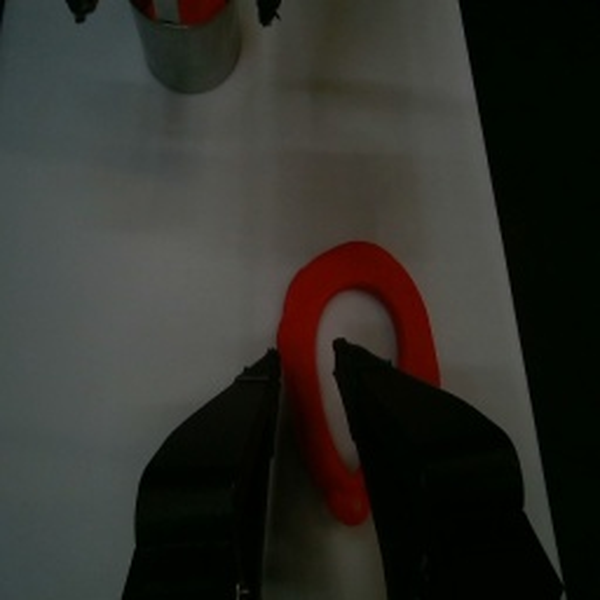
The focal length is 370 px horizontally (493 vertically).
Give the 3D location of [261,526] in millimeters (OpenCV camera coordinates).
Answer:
(-11, 50, 107)

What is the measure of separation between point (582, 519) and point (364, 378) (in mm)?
122

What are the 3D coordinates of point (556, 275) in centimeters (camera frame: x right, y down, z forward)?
(12.6, -0.9, 17.8)

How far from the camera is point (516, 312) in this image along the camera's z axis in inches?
6.77

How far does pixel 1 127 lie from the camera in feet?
0.562

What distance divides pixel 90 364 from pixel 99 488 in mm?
37

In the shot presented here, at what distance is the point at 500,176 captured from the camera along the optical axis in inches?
7.45

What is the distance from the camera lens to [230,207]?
0.173 meters

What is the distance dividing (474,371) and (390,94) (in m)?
0.115

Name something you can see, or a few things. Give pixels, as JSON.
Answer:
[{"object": "dough ring", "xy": [418, 341]}]

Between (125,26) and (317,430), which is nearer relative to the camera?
(317,430)

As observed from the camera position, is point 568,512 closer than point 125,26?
Yes

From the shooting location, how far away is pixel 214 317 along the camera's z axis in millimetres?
160

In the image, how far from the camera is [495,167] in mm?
191

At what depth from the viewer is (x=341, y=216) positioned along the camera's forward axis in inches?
6.95

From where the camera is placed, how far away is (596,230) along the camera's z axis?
0.186 meters

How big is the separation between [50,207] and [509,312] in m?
0.216
